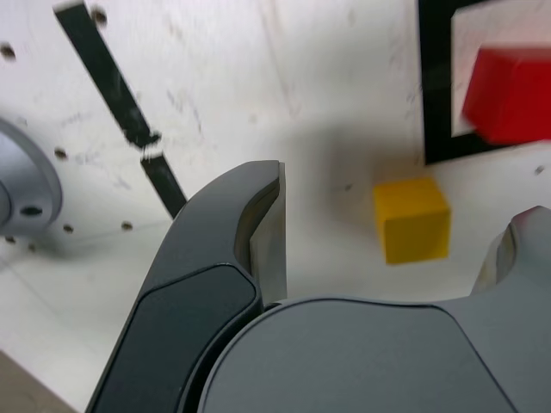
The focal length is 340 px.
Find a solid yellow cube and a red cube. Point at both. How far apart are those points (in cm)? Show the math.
Solid yellow cube: pixel (411, 208), depth ~ 20.6 cm
Red cube: pixel (508, 101), depth ~ 16.0 cm
Difference across the image ~ 5.9 cm
Depth difference = 20.6 - 16.0 = 4.6 cm
Distance = sqrt(difference across the image**2 + depth difference**2) = sqrt(5.9**2 + 4.6**2) = 7.5 cm
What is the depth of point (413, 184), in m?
0.224
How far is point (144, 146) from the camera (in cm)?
22.9
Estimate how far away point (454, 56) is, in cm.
18.5
